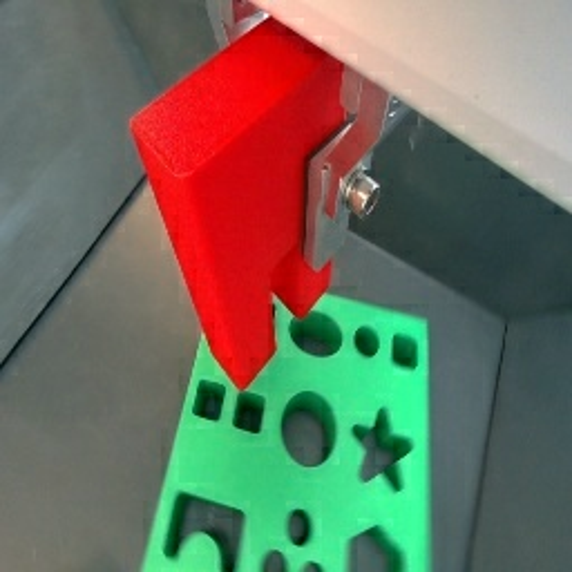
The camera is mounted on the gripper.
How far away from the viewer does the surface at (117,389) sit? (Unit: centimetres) 38.1 cm
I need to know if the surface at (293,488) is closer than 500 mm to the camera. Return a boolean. True
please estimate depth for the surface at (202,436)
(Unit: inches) 12.5 in
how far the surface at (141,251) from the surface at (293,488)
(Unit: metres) 0.290 m
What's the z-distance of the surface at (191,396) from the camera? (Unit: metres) 0.331 m
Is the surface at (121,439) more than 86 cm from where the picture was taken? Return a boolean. False
